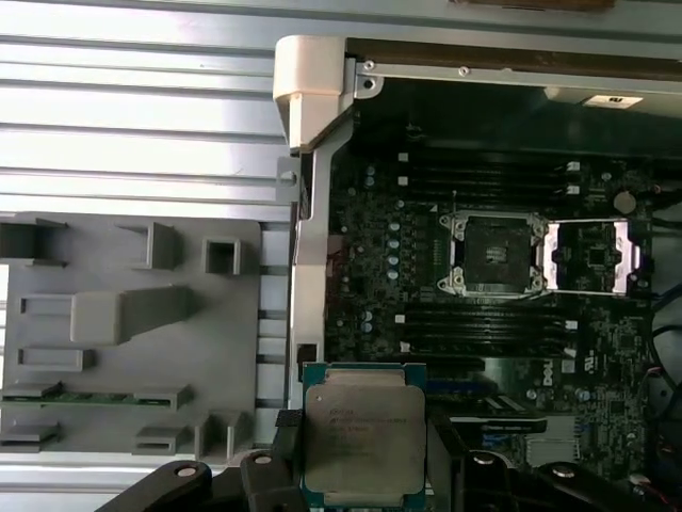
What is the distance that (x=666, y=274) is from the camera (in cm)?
38.9

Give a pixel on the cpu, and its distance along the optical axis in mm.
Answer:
(366, 437), 149 mm

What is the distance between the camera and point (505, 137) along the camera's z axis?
341mm

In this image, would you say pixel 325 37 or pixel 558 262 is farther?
pixel 558 262

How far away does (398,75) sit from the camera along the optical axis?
22.0 cm

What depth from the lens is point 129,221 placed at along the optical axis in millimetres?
374

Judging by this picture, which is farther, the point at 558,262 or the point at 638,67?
the point at 558,262

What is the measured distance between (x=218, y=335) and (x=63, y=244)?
15.9cm

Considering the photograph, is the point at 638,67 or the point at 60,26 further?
the point at 60,26

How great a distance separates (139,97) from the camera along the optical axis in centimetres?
38.4

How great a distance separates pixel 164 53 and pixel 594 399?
0.50 meters

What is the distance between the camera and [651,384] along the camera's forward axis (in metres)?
0.37

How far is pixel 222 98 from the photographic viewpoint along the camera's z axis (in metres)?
0.39

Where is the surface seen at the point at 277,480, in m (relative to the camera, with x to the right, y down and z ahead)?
(-0.014, 0.051, 0.098)

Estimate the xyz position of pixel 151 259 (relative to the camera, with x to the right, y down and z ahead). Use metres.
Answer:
(-0.148, -0.001, 0.334)

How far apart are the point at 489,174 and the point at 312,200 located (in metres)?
0.21

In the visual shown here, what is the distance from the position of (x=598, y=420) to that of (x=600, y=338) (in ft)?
0.24

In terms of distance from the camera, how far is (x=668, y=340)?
38.6cm
